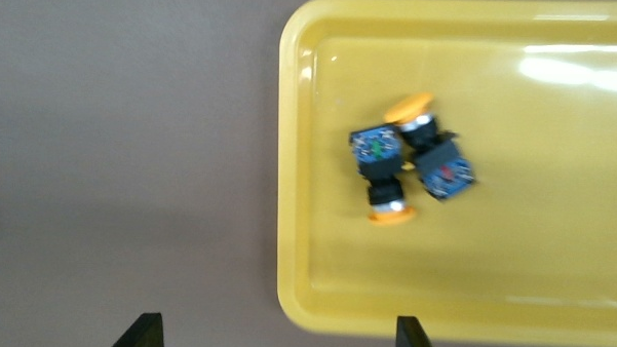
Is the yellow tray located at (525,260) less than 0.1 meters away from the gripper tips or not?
No
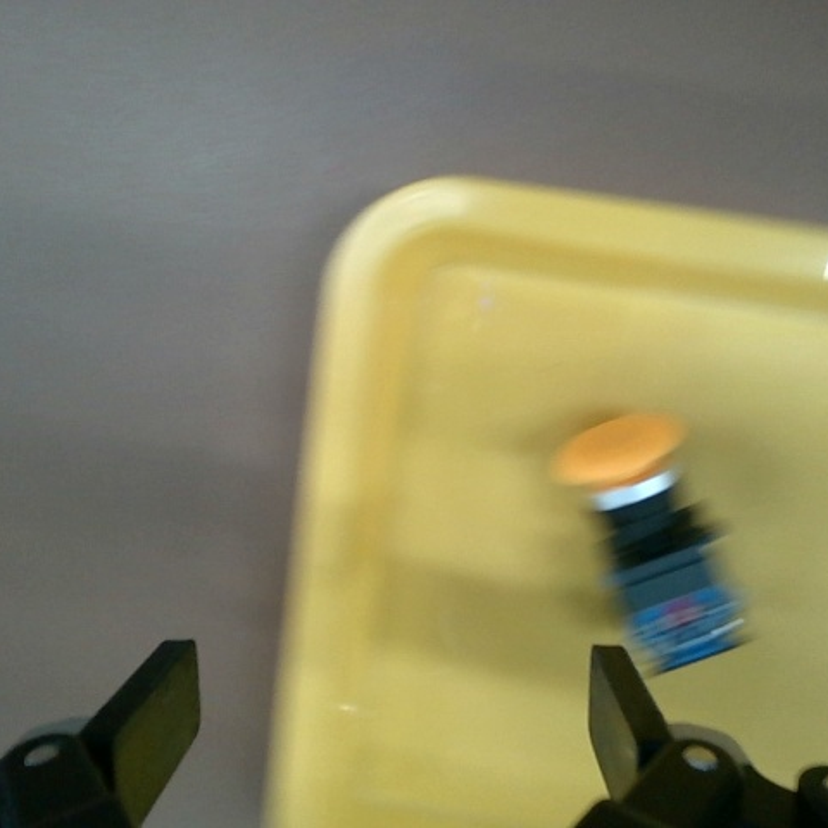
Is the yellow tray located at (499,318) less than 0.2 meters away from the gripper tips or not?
Yes
